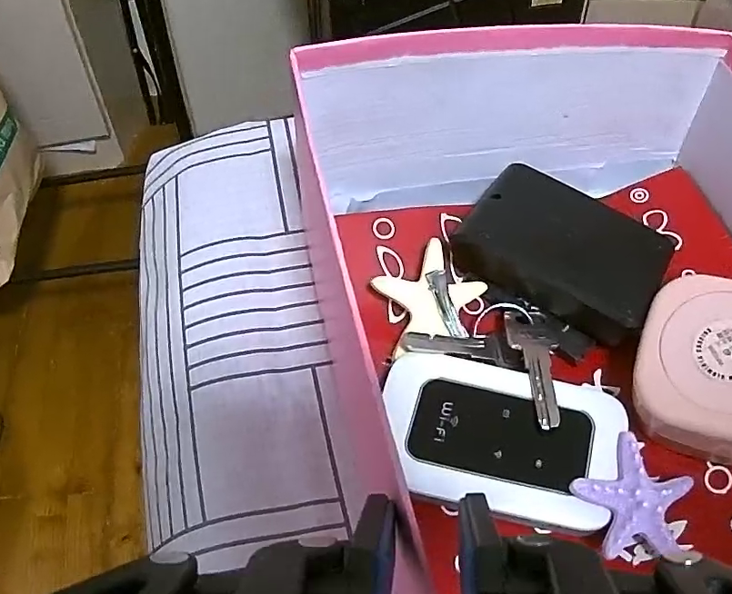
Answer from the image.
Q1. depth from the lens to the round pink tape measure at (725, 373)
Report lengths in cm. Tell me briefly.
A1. Estimated at 23.8 centimetres.

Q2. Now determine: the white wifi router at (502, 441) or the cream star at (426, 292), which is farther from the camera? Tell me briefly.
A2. It would be the cream star.

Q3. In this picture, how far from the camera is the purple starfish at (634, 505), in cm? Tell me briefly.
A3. It's 23.0 centimetres away.

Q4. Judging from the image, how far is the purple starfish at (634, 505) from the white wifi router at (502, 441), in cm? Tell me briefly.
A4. Estimated: 5.6 centimetres.

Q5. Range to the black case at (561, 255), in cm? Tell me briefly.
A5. Roughly 28.5 centimetres.

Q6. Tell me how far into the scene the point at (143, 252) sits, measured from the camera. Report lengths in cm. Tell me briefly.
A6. I'd say 35.0 centimetres.

